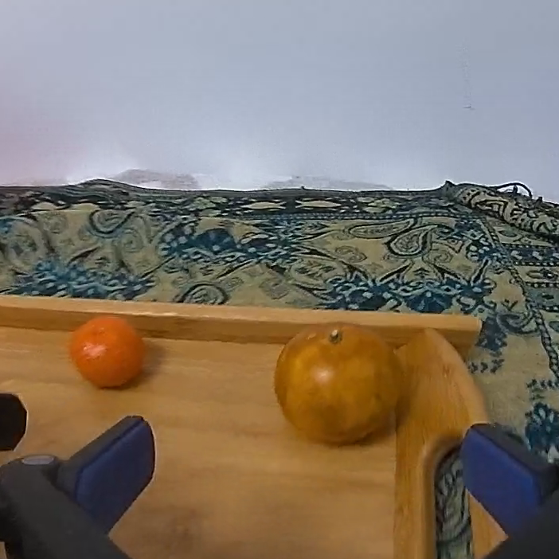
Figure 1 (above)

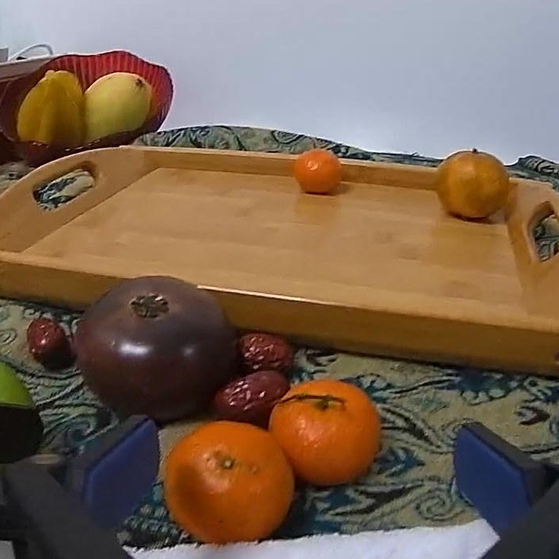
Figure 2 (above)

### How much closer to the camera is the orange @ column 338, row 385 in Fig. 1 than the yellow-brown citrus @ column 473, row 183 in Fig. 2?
6.3 in.

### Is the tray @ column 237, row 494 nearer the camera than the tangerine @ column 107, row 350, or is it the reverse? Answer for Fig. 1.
The tray.

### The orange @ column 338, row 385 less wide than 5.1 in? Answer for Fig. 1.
Yes.

